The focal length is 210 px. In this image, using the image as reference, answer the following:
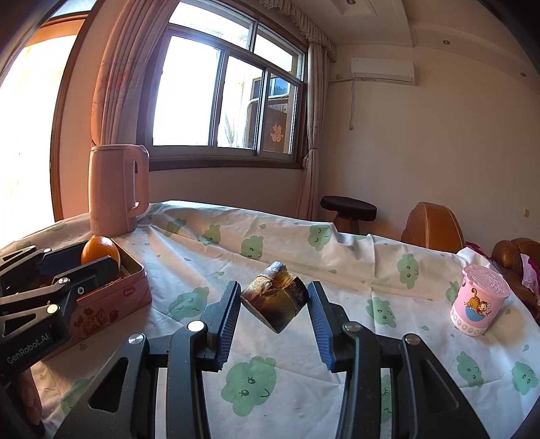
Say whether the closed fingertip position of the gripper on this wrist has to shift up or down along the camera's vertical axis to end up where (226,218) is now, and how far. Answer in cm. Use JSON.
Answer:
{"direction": "up", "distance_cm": 6.6}

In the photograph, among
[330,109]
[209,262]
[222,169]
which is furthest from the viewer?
[330,109]

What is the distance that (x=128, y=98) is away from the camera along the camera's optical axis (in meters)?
0.696

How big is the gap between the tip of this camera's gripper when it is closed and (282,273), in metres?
0.024

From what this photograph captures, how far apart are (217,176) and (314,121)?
1304 millimetres

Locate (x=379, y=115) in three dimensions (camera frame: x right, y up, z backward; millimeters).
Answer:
(1241, 1363, -1893)

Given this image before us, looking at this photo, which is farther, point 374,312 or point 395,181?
point 395,181

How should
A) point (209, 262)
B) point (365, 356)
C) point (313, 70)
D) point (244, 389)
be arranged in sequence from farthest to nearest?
point (313, 70)
point (209, 262)
point (244, 389)
point (365, 356)

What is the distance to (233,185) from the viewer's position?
5.314 feet

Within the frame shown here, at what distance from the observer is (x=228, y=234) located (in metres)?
0.399

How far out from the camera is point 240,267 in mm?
338

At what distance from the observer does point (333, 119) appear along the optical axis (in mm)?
2239

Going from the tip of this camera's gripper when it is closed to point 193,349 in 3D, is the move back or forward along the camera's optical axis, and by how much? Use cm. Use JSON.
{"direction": "back", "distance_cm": 6.5}

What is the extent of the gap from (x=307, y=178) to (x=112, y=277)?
232.7 cm

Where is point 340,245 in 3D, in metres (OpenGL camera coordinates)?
(0.119, -0.022, -0.346)

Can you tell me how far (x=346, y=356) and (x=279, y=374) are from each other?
131 millimetres

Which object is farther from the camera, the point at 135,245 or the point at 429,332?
the point at 135,245

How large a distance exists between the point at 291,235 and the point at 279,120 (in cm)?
203.4

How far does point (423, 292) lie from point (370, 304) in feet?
0.384

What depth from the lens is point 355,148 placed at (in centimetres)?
218.7

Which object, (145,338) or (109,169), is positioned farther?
(109,169)

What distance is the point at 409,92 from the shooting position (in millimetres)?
1566

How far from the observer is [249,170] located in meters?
1.706

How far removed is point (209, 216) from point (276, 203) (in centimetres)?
173.6

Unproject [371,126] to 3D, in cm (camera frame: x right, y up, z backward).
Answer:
(116.1, 124.0, -199.0)

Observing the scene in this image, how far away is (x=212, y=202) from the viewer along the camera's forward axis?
1.505 meters

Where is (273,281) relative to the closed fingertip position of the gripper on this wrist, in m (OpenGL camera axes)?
(-0.001, 0.011, 0.023)
